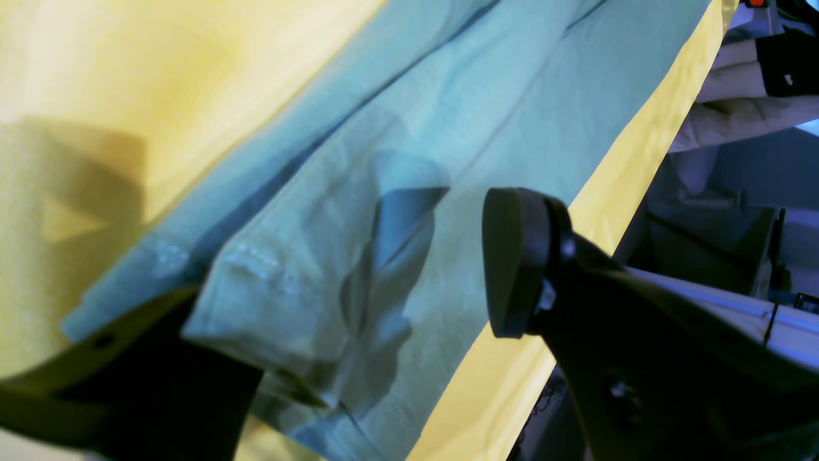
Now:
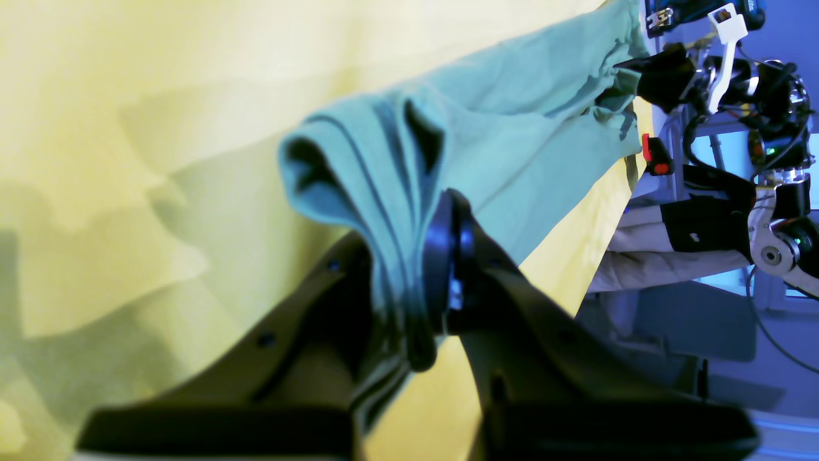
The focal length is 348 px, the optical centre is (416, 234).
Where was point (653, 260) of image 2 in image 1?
[743, 109]
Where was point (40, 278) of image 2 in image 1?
out of view
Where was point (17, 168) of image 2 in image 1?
out of view
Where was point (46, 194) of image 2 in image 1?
out of view
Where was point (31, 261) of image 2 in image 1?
out of view
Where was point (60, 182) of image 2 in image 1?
out of view
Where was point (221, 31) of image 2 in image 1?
out of view
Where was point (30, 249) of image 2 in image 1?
out of view
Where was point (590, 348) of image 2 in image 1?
on the gripper
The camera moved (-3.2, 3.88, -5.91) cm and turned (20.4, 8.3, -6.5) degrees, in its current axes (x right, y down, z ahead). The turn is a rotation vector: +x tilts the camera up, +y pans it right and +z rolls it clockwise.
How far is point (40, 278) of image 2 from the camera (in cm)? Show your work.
Match in image 1: out of view, so can't triangulate
Depth ≈ 9.4 cm
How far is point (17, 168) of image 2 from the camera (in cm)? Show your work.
Match in image 1: out of view, so can't triangulate
Depth ≈ 9.0 cm
